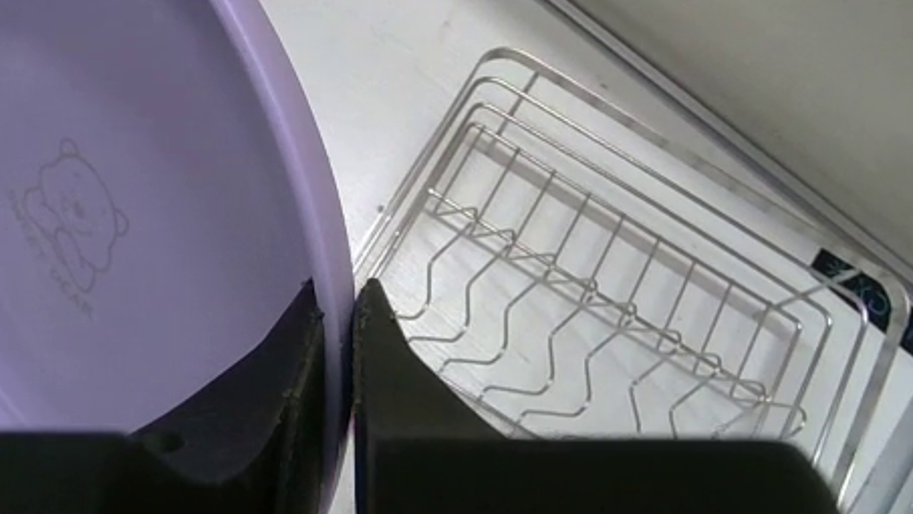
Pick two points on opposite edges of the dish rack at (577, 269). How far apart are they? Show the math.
Physical span ≈ 37.3 cm
Edges: (401, 186), (867, 421)
Span in pixels = √((867 - 401)² + (421 - 186)²) = 522 px
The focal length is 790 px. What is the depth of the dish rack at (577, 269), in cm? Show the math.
Depth = focal length · physical span / span in pixels = 790 · 37.3 / 522 = 56.5 cm
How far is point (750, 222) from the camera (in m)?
0.598
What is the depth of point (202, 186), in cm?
17.7
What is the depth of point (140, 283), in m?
0.201
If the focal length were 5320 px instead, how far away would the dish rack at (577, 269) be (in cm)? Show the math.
Depth = focal length · physical span / span in pixels = 5320 · 37.3 / 522 = 380.1 cm
